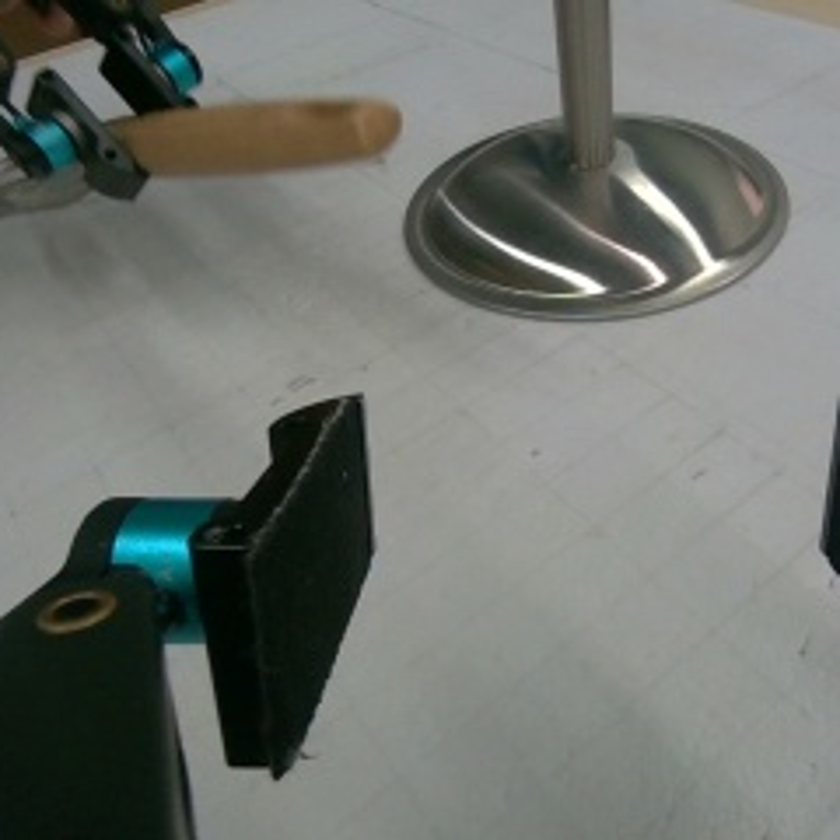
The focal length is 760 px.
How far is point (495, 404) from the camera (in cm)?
23.0
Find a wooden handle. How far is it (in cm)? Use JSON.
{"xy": [260, 134], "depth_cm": 22.2}
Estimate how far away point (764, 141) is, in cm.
32.3
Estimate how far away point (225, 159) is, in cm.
23.2
